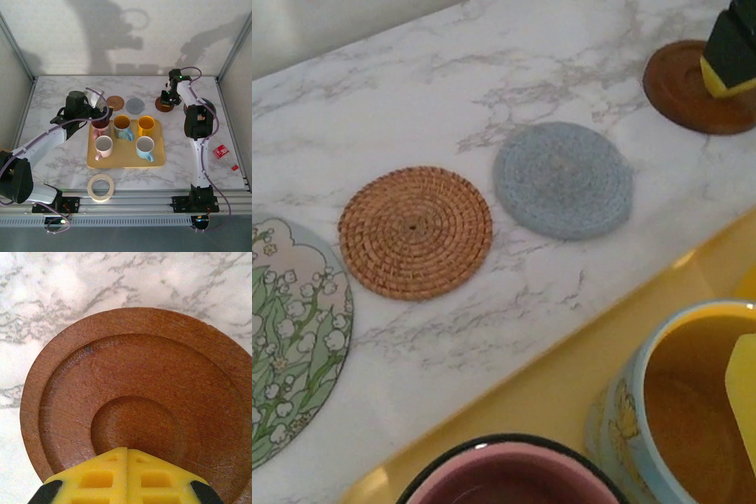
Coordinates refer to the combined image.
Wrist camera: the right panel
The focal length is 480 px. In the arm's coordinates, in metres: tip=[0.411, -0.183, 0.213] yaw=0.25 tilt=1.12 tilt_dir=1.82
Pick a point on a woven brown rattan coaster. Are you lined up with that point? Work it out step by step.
Woven brown rattan coaster: pixel (417, 230)
Going straight down, the gripper lands at: (483, 433)
Offset right in the image ≈ -0.048 m
Offset up in the image ≈ 0.149 m
Image right, in the arm's axes = (cos(yaw), sin(yaw)) = (cos(0.25), sin(0.25)) = (0.969, 0.247)
Image up, in the arm's axes = (-sin(yaw), cos(yaw)) = (-0.247, 0.969)
Move = offset right × image right + offset up × image up = -0.048 × (0.969, 0.247) + 0.149 × (-0.247, 0.969) = (-0.083, 0.133) m
Target = tip + move = (0.411, -0.183) + (-0.083, 0.133) = (0.328, -0.050) m
Distance to move = √((-0.083)² + 0.133²) = 0.157 m
Lined up (within 0.02 m)? 0.157 ≥ 0.02, so no
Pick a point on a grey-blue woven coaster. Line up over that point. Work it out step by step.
Grey-blue woven coaster: pixel (565, 179)
Going straight down, the gripper lands at: (483, 433)
Offset right in the image ≈ 0.060 m
Offset up in the image ≈ 0.195 m
Image right, in the arm's axes = (cos(yaw), sin(yaw)) = (cos(0.25), sin(0.25)) = (0.969, 0.247)
Image up, in the arm's axes = (-sin(yaw), cos(yaw)) = (-0.247, 0.969)
Move = offset right × image right + offset up × image up = 0.060 × (0.969, 0.247) + 0.195 × (-0.247, 0.969) = (0.010, 0.204) m
Target = tip + move = (0.411, -0.183) + (0.010, 0.204) = (0.421, 0.021) m
Distance to move = √(0.010² + 0.204²) = 0.204 m
Lined up already (within 0.02 m)? 0.204 ≥ 0.02, so no
